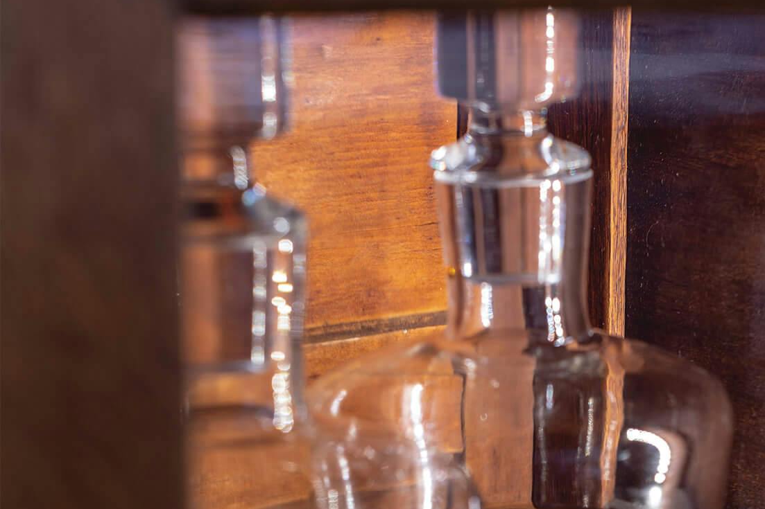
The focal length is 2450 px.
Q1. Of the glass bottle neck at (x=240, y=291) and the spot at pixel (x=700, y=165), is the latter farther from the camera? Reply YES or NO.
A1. YES

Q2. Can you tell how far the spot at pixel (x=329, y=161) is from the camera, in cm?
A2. Approx. 72.4 centimeters

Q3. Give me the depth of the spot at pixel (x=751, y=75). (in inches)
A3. Approx. 27.2 inches

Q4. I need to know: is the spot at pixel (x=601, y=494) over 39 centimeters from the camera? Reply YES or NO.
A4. YES

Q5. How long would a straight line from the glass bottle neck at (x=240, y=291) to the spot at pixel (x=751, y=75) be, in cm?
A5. Approx. 24.4 centimeters

